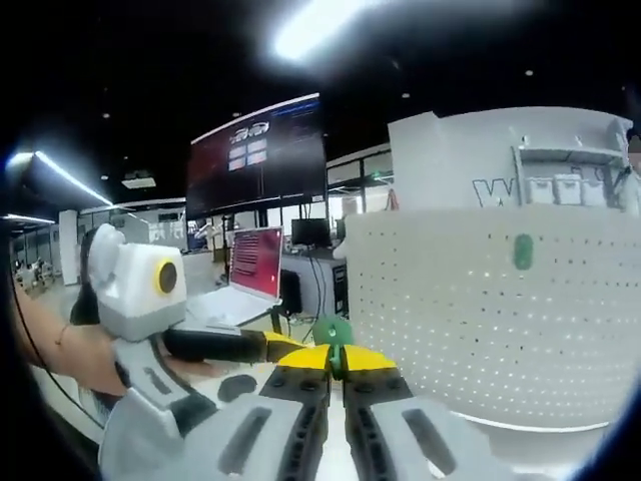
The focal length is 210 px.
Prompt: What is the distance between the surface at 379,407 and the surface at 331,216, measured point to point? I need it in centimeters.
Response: About 487.4 centimeters, straight-line.

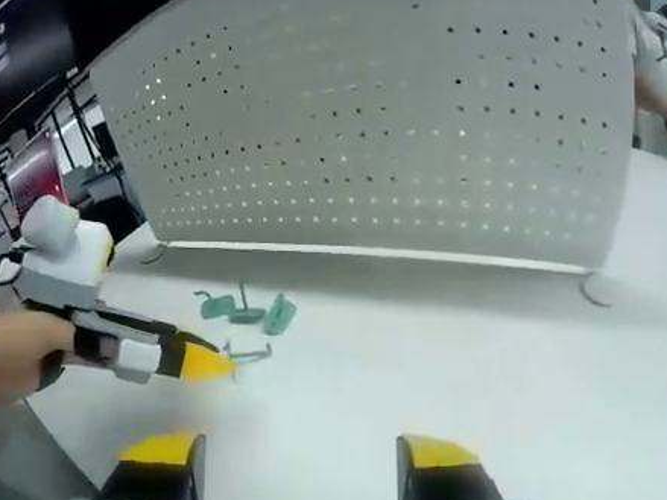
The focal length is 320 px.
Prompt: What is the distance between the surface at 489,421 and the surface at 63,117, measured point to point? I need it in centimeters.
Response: About 697.8 centimeters, straight-line.

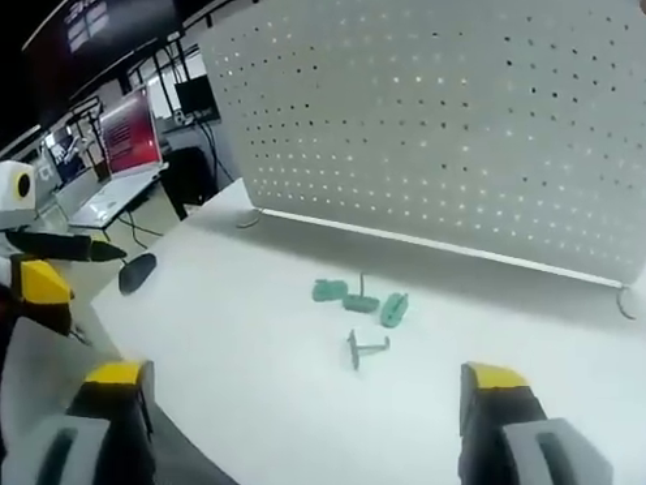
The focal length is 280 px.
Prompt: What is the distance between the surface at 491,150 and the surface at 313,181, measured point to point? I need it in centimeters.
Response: About 26.8 centimeters, straight-line.

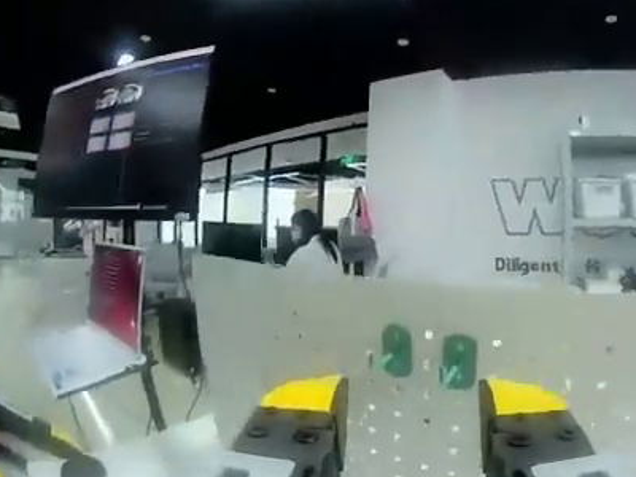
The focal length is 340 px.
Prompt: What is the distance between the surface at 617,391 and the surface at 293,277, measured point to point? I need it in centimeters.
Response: About 28.7 centimeters, straight-line.

